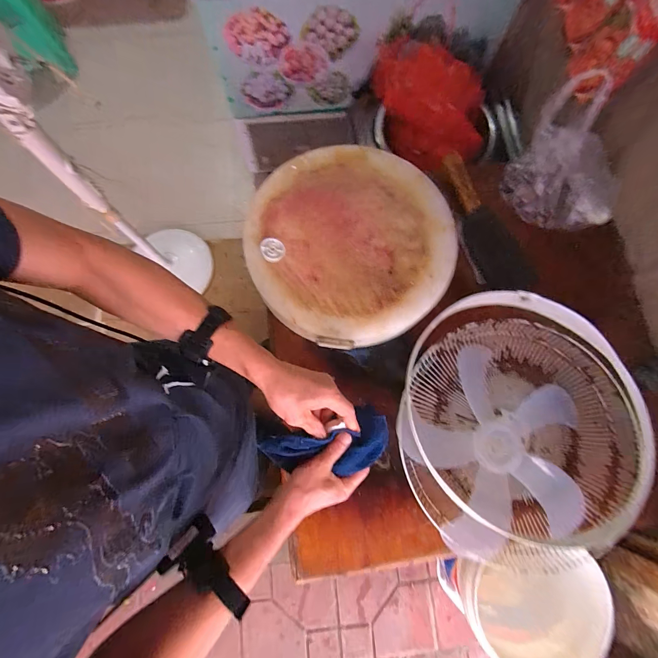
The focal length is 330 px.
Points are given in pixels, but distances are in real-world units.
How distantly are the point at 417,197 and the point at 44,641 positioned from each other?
0.75 metres

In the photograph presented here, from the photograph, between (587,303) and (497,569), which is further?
(497,569)

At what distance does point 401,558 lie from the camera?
59.0cm

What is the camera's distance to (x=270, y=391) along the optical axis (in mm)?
399

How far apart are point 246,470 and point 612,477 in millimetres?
663

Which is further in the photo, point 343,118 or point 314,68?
point 343,118

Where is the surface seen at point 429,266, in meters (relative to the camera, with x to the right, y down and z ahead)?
(0.197, -0.122, 0.636)

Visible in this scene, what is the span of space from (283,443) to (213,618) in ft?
0.65

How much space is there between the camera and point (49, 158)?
2.639 feet

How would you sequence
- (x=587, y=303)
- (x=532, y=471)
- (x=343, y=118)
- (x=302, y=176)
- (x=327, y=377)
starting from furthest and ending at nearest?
(x=343, y=118) → (x=587, y=303) → (x=302, y=176) → (x=532, y=471) → (x=327, y=377)

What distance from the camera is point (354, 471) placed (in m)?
0.46

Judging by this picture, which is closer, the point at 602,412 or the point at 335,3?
the point at 602,412

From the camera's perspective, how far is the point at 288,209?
66.5 centimetres

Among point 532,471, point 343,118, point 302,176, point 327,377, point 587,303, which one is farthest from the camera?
point 343,118

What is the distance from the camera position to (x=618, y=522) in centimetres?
56.1

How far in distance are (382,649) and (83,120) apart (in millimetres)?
2618

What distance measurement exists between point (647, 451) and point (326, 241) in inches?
27.78

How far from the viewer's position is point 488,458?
59.2cm

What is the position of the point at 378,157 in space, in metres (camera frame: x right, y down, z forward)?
(0.104, -0.363, 0.689)

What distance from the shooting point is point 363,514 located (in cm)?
60.8

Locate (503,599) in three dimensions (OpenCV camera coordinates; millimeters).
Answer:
(459, 712, 857)

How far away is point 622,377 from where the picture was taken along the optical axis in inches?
24.58

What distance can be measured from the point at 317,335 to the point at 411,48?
3.390 ft
